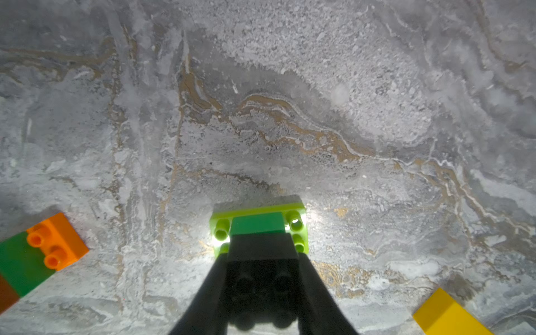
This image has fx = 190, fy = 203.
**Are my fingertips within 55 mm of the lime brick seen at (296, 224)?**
Yes.

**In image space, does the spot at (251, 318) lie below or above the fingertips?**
Below.

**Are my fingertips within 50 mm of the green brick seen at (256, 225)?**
Yes.

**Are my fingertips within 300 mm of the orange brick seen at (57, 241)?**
Yes.

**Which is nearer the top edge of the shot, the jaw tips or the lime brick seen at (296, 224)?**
The lime brick seen at (296, 224).

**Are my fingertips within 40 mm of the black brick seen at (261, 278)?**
Yes.

